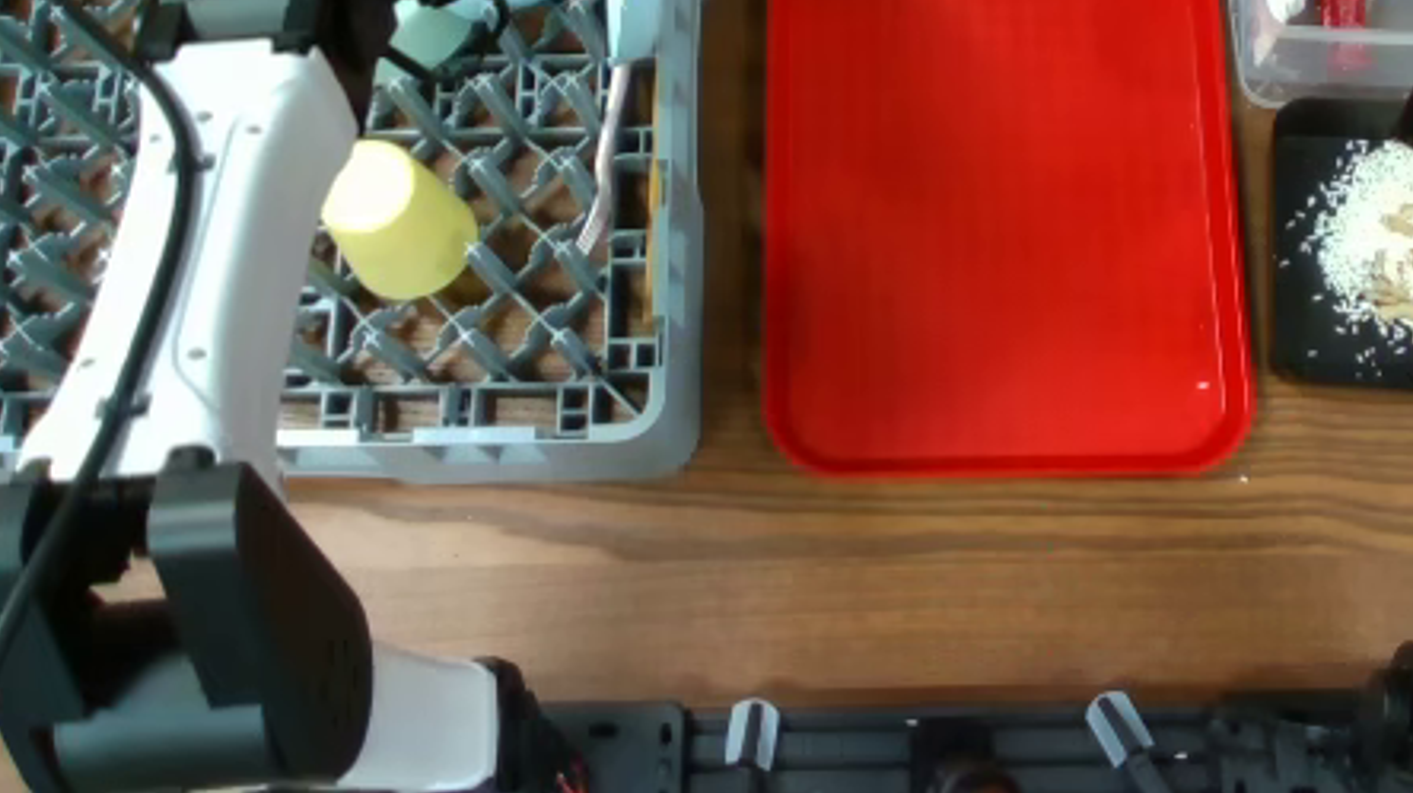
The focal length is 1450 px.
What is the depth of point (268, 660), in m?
0.423
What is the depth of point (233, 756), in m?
0.438
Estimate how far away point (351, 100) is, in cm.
56.0
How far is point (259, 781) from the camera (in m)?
0.446
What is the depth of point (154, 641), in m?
0.446
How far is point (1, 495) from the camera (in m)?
0.412
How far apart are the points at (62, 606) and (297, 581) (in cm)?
8.2
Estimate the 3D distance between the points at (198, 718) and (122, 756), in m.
0.026
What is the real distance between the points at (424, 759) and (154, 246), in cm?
25.9
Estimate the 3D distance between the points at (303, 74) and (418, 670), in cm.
25.6
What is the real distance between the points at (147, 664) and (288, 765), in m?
0.052
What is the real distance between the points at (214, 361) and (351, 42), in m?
0.160
